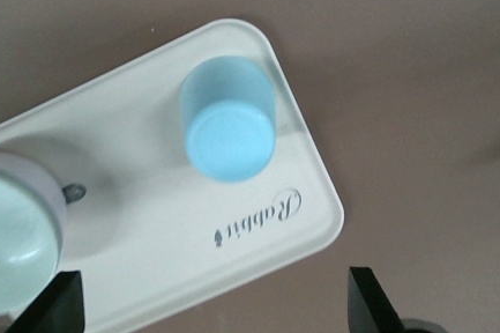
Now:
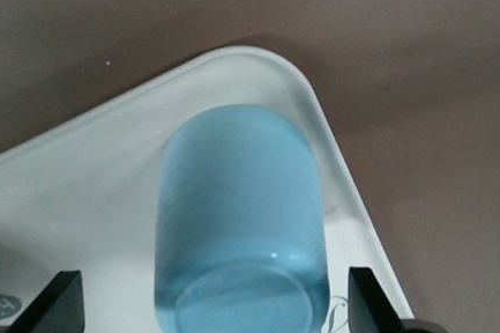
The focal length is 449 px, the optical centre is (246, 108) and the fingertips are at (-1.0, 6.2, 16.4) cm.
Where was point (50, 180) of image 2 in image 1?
[111, 103]
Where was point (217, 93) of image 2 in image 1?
[216, 48]
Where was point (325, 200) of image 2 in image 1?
[280, 117]
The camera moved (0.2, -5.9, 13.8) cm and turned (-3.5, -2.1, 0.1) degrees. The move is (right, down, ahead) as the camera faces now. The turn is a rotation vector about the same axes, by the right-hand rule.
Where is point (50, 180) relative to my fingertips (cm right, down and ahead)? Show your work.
Match in image 1: (111, 103)
Lens distortion: small
Without the rotation = (111, 103) rotated by (3.5, 2.1, -0.1) degrees = (128, 76)
Shift in y = 76 − 180 = -104 px
Pixels from centre = 76 − 108 = -32 px
Depth = (focal length × move down − pixels from centre × move ahead) ÷ shift = (449 × (-5.9) − (-32) × 13.8) ÷ (-104) = (-2649.1 − (-441.6)) ÷ (-104) = -2207.5 ÷ (-104) = 21.2 cm
Right of the camera = (x − centre x) × depth ÷ focal length = (50 − 246) × 21.2 ÷ 449 = -9.3 cm
Down from the camera = (y − centre y) × depth ÷ focal length = (180 − 108) × 21.2 ÷ 449 = 3.4 cm
From the fingertips = (right, down, depth) − fingertips = (-9.3, 3.4, 21.2) − (-1.0, 6.2, 16.4) = (-8.3, -2.8, 4.8) cm
Between the fingers? no
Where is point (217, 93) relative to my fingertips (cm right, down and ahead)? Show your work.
Match in image 1: (216, 48)
Lens distortion: small
Without the rotation = (216, 48) rotated by (3.5, 2.1, -0.1) degrees = (232, 20)
Shift in y = 20 − 93 = -73 px
Pixels from centre = 20 − 108 = -88 px
Depth = (focal length × move down − pixels from centre × move ahead) ÷ shift = (449 × (-5.9) − (-88) × 13.8) ÷ (-73) = (-2649.1 − (-1214.4)) ÷ (-73) = -1434.7 ÷ (-73) = 19.7 cm
Right of the camera = (x − centre x) × depth ÷ focal length = (217 − 246) × 19.7 ÷ 449 = -1.3 cm
Down from the camera = (y − centre y) × depth ÷ focal length = (93 − 108) × 19.7 ÷ 449 = -0.7 cm
From the fingertips = (right, down, depth) − fingertips = (-1.3, -0.7, 19.7) − (-1.0, 6.2, 16.4) = (-0.3, -6.9, 3.3) cm
Between the fingers? no
